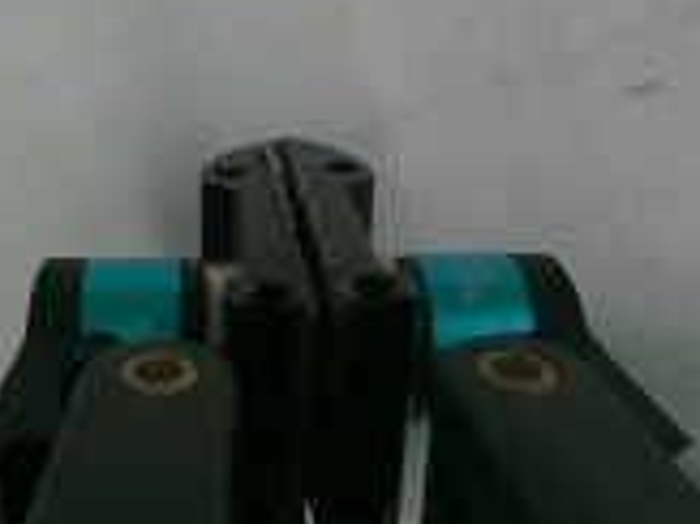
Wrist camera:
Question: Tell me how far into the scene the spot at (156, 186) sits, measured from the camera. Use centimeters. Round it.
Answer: The depth is 11 cm.

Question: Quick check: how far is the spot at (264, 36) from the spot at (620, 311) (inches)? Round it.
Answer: Roughly 2 in.

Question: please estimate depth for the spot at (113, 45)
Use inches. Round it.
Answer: It's 4 in away.

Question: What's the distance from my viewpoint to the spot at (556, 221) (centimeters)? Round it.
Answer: 12 cm or so.

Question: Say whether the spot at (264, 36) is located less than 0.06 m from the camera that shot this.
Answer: no

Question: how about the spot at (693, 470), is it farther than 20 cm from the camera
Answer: no

